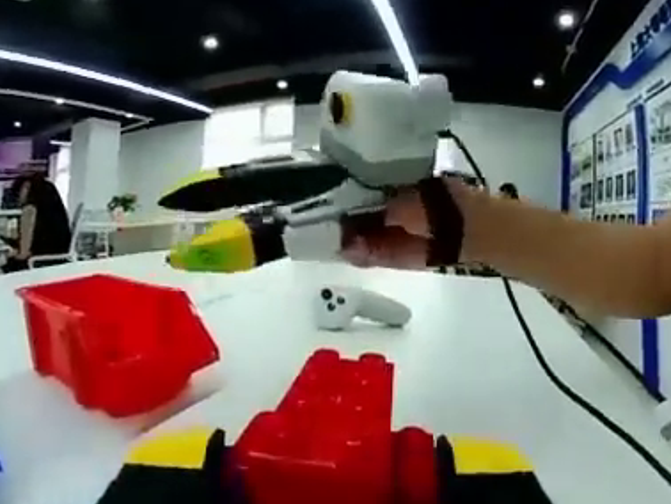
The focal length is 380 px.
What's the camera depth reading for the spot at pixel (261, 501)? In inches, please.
Around 3.1 inches.
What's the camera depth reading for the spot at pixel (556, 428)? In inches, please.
Around 9.0 inches.
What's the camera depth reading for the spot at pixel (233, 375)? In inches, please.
Around 12.6 inches.
